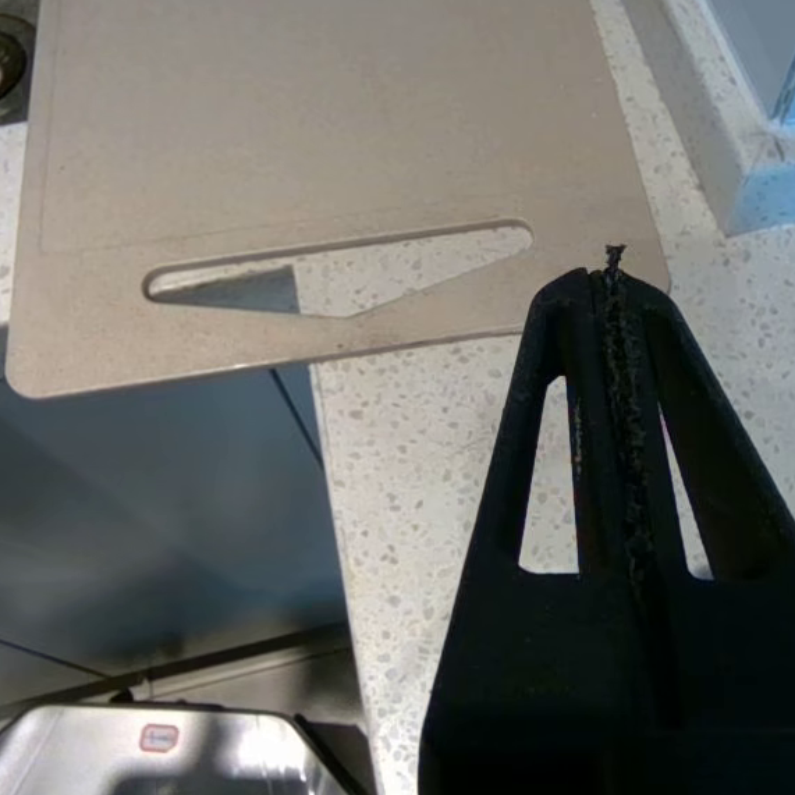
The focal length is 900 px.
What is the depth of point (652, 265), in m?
0.319
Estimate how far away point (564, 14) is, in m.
0.383
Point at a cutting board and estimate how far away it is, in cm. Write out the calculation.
Location: (323, 88)
Opposite edges: (30, 116), (599, 39)
Size in the image = √((599 − 30)² + (116 − 39)²) = 574 px
True size ≈ 23.6 cm
Depth = focal length × true size ÷ size in the image = 900 × 23.6 ÷ 574 = 37.0 cm
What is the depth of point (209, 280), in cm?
32.3
